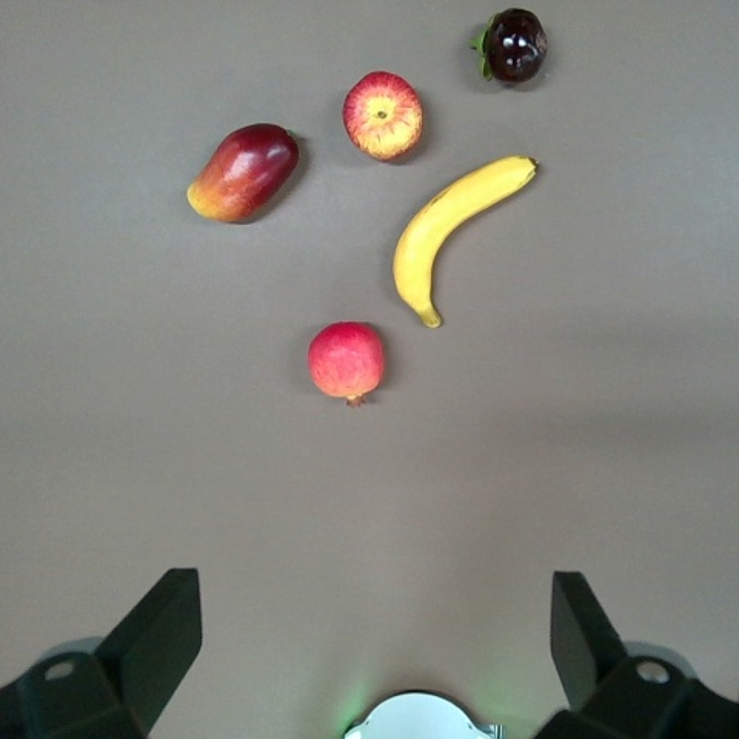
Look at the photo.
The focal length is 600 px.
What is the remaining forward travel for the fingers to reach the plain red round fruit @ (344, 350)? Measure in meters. ~0.428 m
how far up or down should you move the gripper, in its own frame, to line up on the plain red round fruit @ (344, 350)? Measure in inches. 2.0 in up
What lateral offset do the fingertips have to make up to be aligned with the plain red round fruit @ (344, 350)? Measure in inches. 2.3 in to the left
